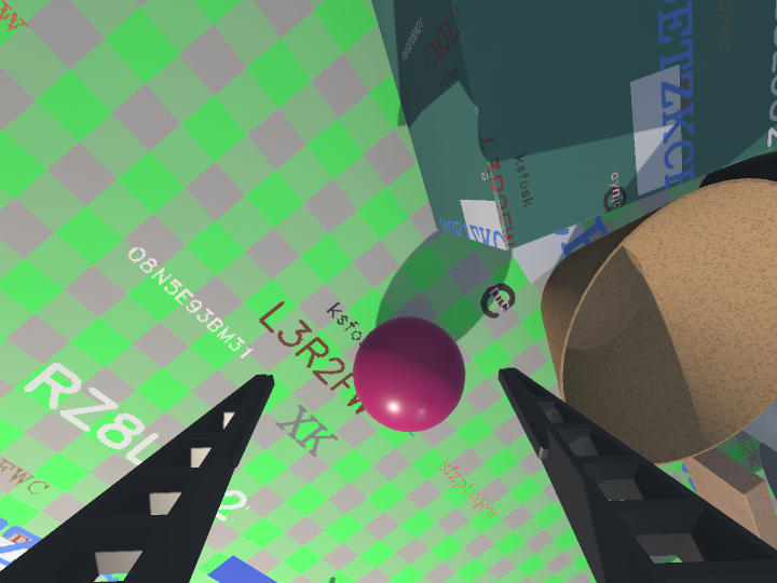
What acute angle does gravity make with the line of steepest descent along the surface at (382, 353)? 29°.
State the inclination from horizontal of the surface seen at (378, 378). 48°.
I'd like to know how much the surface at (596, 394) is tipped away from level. 62°.
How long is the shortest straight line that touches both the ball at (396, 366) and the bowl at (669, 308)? 4 centimetres.
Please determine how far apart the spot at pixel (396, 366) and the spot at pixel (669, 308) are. 18 centimetres.
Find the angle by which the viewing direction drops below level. 71°.
